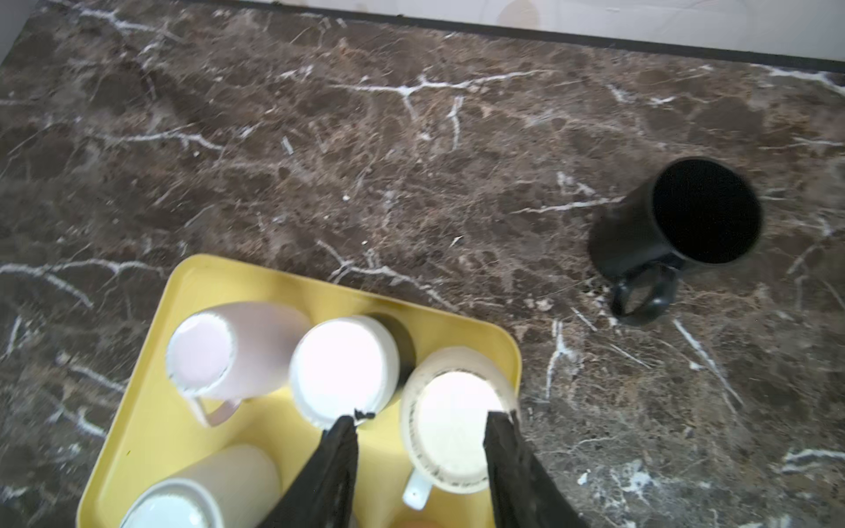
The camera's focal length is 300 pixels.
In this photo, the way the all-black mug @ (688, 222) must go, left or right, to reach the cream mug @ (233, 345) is left.
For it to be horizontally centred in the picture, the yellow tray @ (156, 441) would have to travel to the right.
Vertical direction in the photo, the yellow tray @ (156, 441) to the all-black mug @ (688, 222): up.
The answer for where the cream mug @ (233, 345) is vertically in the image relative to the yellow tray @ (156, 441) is up.
